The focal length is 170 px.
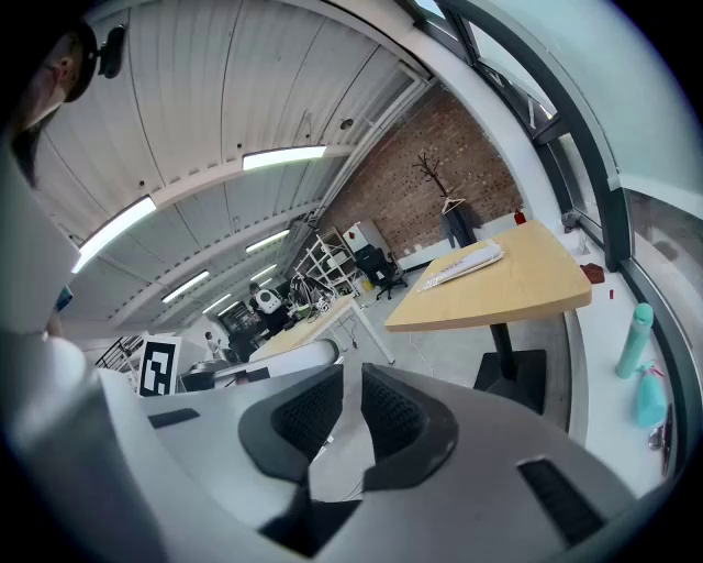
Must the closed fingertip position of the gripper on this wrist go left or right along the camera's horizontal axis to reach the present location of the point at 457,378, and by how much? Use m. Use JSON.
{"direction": "right", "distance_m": 0.687}

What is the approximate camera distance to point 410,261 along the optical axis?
353.2cm

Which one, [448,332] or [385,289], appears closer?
[448,332]

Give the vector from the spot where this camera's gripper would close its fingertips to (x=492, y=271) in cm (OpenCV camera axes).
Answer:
(46.1, -9.1, 34.1)

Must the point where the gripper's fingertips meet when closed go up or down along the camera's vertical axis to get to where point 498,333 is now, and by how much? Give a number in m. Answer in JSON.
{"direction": "down", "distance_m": 0.168}

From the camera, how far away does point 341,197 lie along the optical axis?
3815 millimetres

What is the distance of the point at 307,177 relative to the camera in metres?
2.987

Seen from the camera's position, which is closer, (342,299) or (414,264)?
(342,299)

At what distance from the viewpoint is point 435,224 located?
2725 millimetres

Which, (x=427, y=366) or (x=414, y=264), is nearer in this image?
(x=427, y=366)

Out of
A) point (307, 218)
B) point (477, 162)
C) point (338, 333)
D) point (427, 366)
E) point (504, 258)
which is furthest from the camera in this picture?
point (307, 218)

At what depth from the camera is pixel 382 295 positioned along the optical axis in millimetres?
3360

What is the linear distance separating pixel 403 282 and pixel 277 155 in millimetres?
2777

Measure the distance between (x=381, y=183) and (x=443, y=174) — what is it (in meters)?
1.202

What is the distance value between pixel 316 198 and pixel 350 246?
1872 millimetres

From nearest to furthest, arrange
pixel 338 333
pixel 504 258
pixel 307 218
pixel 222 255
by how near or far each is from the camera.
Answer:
pixel 504 258, pixel 338 333, pixel 222 255, pixel 307 218

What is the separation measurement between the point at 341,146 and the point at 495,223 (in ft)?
9.615

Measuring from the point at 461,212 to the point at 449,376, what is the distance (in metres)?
2.299

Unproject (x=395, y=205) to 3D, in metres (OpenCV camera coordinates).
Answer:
(0.843, -1.524, 3.030)

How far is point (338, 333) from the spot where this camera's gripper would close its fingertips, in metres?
2.885

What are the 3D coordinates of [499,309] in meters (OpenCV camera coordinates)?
(0.338, 0.062, 0.309)

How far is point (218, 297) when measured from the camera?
14.827ft

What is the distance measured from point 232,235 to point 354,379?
363.1 centimetres

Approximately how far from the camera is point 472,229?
224.5cm

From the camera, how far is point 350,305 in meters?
1.323

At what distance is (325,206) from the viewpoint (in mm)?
4082

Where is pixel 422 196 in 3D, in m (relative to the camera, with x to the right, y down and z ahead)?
(1.216, -1.517, 2.599)
